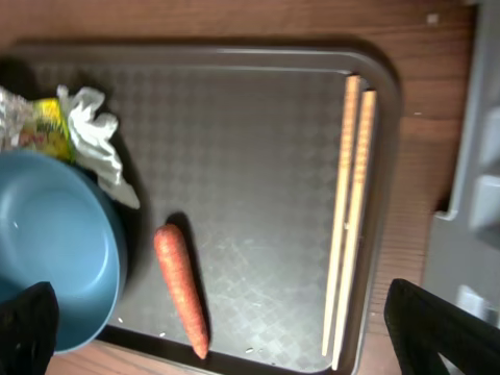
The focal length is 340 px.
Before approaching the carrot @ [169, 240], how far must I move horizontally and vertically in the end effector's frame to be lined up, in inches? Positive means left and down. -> +1.6, +3.9
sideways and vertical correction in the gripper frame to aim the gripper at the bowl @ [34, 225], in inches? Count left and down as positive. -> +7.8, +4.8
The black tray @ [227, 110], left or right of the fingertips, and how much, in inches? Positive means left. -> -0.4
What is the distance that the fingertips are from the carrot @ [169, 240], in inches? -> 8.4
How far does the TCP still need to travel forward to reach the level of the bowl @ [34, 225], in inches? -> 9.7
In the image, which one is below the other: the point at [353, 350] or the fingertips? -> the point at [353, 350]
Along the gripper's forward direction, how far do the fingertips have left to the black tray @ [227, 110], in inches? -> 8.9
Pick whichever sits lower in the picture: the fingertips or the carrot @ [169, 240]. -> the fingertips
